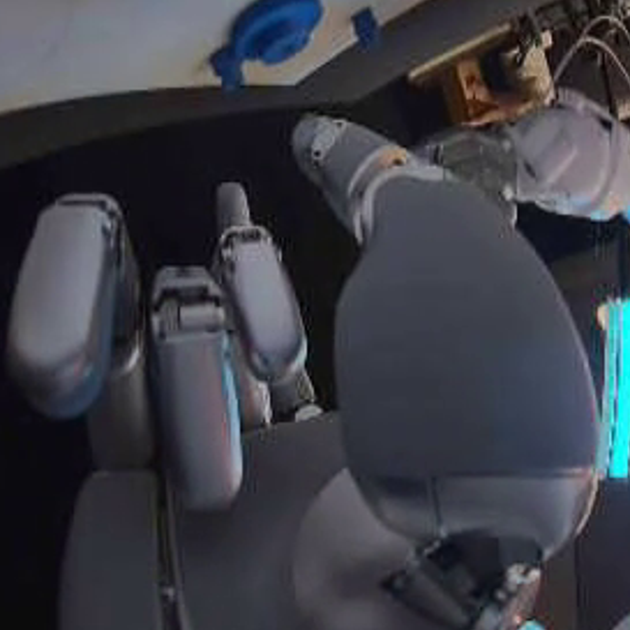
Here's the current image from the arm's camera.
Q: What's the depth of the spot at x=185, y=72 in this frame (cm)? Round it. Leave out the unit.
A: 18
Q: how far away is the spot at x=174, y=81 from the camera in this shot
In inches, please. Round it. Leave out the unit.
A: 7
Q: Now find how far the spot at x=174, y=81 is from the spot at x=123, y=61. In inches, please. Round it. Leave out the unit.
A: 2
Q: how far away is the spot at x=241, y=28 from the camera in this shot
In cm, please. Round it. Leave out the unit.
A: 14
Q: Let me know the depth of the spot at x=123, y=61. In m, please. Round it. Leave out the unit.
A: 0.12
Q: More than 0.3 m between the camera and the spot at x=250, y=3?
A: no
